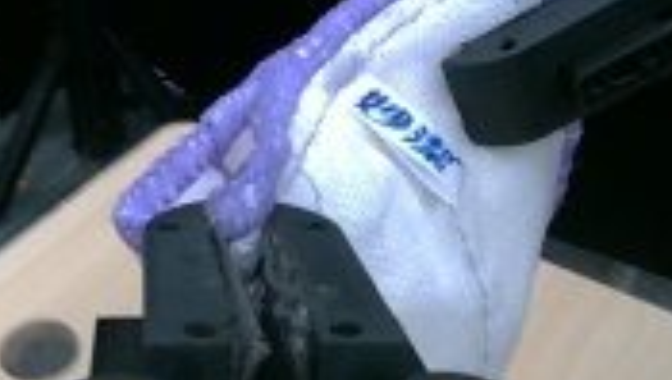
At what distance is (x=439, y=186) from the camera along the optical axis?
0.15 meters

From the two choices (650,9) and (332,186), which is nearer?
(332,186)

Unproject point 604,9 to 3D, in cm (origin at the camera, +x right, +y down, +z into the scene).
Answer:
(4.6, -3.2, 16.0)

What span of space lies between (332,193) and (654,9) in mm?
70

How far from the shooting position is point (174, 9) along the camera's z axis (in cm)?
143.1

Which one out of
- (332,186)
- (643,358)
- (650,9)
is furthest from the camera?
(643,358)

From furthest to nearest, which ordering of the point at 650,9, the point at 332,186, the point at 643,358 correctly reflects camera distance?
1. the point at 643,358
2. the point at 650,9
3. the point at 332,186

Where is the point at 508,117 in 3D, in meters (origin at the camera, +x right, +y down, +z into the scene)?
(0.030, -0.013, 0.160)

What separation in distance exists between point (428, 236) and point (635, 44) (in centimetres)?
5.1

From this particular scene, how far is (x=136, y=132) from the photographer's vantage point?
64.43 inches

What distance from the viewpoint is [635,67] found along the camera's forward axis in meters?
0.17

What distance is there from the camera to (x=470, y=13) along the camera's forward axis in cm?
16.4

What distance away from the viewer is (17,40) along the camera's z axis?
1.43 m

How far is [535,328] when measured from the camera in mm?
532

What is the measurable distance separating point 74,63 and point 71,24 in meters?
0.08

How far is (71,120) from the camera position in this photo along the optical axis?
156.5 centimetres

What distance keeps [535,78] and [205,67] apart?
135.2cm

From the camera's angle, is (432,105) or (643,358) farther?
(643,358)

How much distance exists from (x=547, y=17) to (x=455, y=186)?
36mm

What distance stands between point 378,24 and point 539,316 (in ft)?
1.35

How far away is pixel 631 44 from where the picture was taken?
0.534ft

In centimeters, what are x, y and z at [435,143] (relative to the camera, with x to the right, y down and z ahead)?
(1.7, -0.8, 15.7)

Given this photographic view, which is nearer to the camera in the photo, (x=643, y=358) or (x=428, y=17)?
(x=428, y=17)
